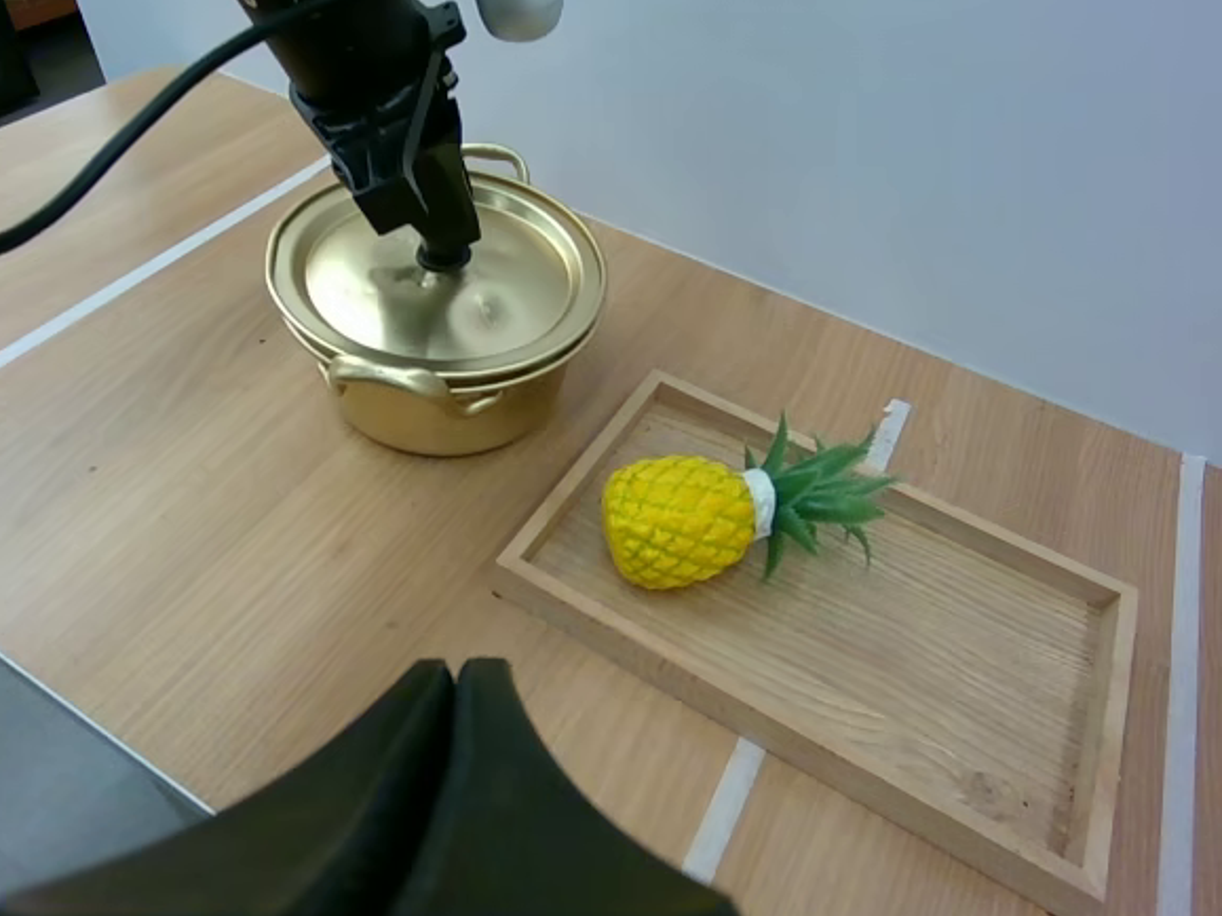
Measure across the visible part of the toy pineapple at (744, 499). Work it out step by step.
True size ~ 13.0 cm
Edges: (605, 520), (891, 477)
Apparent size = sqrt((891 - 605)**2 + (520 - 477)**2) = 289 px
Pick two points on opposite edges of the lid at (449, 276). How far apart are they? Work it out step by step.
True size ~ 16.9 cm
Edges: (272, 293), (602, 263)
Apparent size = sqrt((602 - 272)**2 + (293 - 263)**2) = 331 px
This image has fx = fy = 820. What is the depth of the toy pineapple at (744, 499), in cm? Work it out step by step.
Depth = focal length * true size / apparent size = 820 * 13.0 / 289 = 36.9 cm
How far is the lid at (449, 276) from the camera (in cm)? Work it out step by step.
Depth = focal length * true size / apparent size = 820 * 16.9 / 331 = 41.9 cm
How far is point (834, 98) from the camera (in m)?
0.46
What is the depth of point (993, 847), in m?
0.30
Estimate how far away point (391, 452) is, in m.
0.44
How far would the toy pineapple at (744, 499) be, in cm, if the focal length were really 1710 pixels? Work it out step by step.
Depth = focal length * true size / apparent size = 1710 * 13.0 / 289 = 76.9 cm
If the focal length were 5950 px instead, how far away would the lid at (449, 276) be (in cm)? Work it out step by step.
Depth = focal length * true size / apparent size = 5950 * 16.9 / 331 = 303.8 cm
